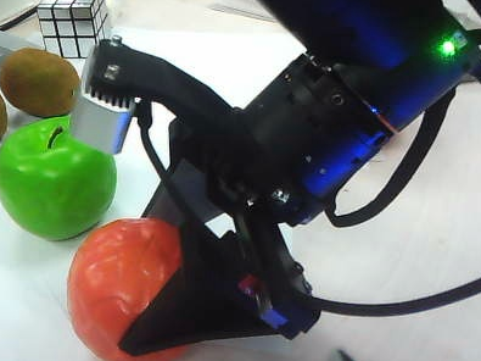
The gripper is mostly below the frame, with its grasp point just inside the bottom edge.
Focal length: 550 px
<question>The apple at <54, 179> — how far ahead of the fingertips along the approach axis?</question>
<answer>The apple at <54, 179> is 22.0 cm ahead.</answer>
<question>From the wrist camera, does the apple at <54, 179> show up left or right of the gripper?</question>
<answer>Left, as far as I can tell.</answer>
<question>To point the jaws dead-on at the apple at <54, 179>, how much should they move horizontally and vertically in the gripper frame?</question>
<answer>Move the gripper 6.2 cm left and 11.0 cm down.</answer>
